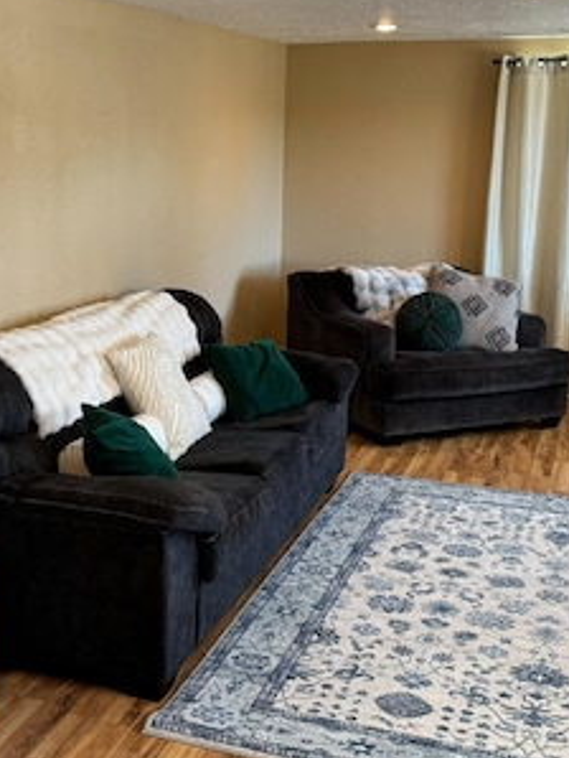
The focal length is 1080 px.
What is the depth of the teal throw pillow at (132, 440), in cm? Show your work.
Endpoints: (84, 462), (174, 462)
Real size ≈ 28.3 cm
Size in pixels = 174 − 84 = 90 px
Distance = focal length × real size / size in pixels = 1080 × 28.3 / 90 = 339.6 cm
